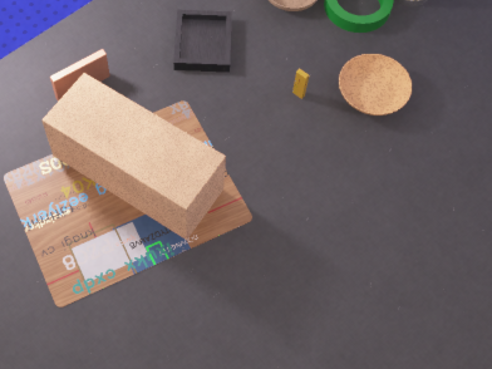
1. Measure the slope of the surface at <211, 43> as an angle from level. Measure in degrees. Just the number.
0
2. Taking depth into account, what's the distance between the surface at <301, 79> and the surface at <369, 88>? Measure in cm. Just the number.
11.6
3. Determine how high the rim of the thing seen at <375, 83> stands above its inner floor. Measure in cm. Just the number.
2.1
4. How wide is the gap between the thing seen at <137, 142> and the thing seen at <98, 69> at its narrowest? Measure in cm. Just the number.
3.8
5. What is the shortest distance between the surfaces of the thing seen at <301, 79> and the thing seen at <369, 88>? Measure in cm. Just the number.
4.8
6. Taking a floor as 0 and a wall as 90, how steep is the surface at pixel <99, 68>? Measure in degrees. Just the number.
90
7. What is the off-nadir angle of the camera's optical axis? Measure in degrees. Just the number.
26
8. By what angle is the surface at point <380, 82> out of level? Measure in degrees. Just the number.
1
